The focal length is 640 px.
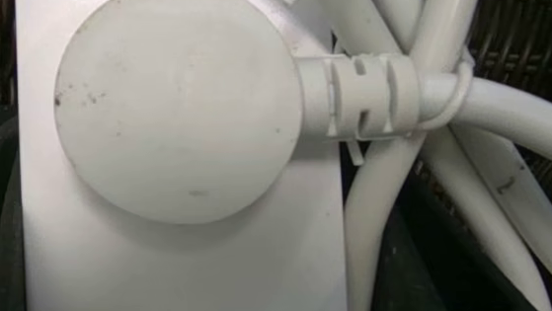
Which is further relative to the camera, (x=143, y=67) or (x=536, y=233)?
(x=536, y=233)

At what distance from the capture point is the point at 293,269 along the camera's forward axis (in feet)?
0.338

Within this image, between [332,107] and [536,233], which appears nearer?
[332,107]

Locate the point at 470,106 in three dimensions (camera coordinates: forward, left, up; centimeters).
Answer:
(10.1, -2.7, 0.7)

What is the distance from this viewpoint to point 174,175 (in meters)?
0.085

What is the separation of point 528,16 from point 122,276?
172mm

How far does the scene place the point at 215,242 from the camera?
3.97 inches

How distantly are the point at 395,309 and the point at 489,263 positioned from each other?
0.016 metres

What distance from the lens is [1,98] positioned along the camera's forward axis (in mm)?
189

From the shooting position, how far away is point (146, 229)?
0.099m

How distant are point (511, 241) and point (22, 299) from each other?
0.281ft

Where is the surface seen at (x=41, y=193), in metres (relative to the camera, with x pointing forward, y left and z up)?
(0.097, 0.037, -0.006)

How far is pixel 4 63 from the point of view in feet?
0.620

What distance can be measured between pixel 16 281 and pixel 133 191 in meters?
0.024

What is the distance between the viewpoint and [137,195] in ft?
0.280

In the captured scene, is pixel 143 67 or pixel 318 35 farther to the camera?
pixel 318 35

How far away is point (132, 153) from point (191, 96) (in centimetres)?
1.1

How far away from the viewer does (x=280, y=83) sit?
0.087m

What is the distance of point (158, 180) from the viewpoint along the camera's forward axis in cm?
8.5

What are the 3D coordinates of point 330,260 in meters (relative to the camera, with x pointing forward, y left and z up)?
(0.104, -0.008, -0.016)
